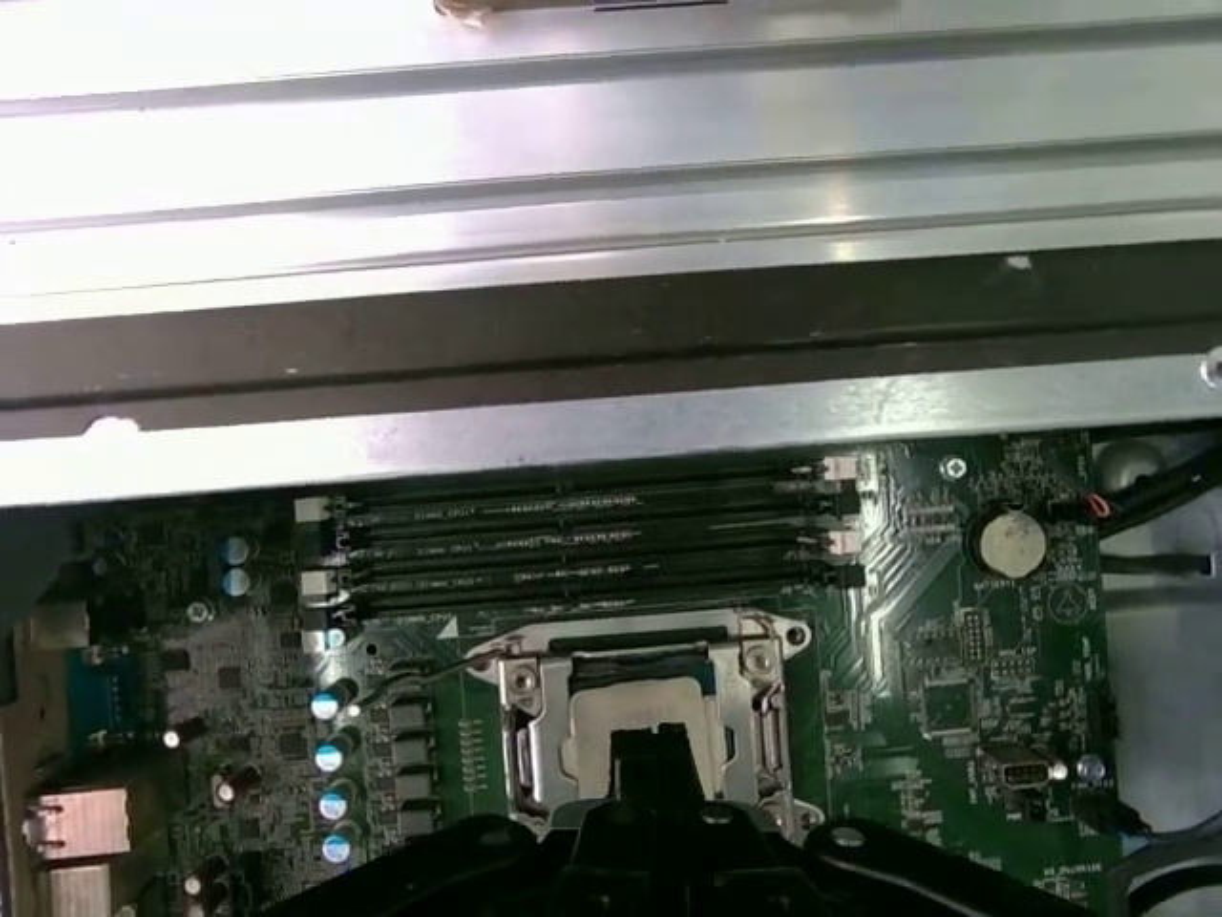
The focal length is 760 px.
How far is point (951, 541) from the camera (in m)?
0.229
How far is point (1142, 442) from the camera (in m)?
0.245
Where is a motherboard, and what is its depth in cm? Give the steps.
Position in the image: (329, 667)
Endpoints: (69, 683), (1106, 668)
Apparent size = sqrt((1106 - 69)^2 + (683 - 668)^2) = 1037 px
Real size ≈ 30.6 cm
Depth = focal length * real size / apparent size = 760 * 30.6 / 1037 = 22.4 cm
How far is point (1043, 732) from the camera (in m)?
0.229
